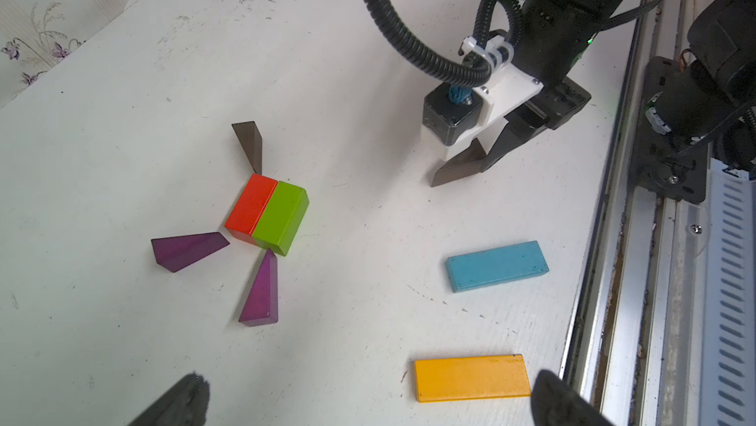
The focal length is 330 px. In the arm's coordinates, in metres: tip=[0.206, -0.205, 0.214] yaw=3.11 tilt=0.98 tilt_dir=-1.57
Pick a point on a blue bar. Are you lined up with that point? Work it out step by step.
Blue bar: at (512, 262)
Where the gripper would land if it went straight down: (380, 395)
Gap right in the picture ≈ 0.126 m
Gap up in the picture ≈ 0.102 m
Picture right, in the arm's axes = (cos(yaw), sin(yaw)) = (cos(3.11), sin(3.11)) = (-1.000, 0.032)
Picture up, in the arm's axes = (-sin(yaw), cos(yaw)) = (-0.032, -1.000)
Move = gap right × picture right + gap up × picture up = 0.126 × (-1.000, 0.032) + 0.102 × (-0.032, -1.000) = (-0.129, -0.098) m
New position = tip + move = (0.206, -0.205) + (-0.129, -0.098) = (0.077, -0.303) m
Length of the move = √((-0.129)² + (-0.098)²) = 0.162 m
Lined up (within 0.02 m)? 0.162 ≥ 0.02, so no
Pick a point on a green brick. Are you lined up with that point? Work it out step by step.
Green brick: at (275, 230)
Where the gripper would land if it went straight down: (380, 395)
Gap right in the picture ≈ -0.096 m
Gap up in the picture ≈ 0.127 m
Picture right, in the arm's axes = (cos(yaw), sin(yaw)) = (cos(3.11), sin(3.11)) = (-1.000, 0.032)
Picture up, in the arm's axes = (-sin(yaw), cos(yaw)) = (-0.032, -1.000)
Move = gap right × picture right + gap up × picture up = -0.096 × (-1.000, 0.032) + 0.127 × (-0.032, -1.000) = (0.092, -0.130) m
New position = tip + move = (0.206, -0.205) + (0.092, -0.130) = (0.298, -0.335) m
Length of the move = √(0.092² + (-0.130)²) = 0.159 m
Lined up (within 0.02 m)? 0.159 ≥ 0.02, so no
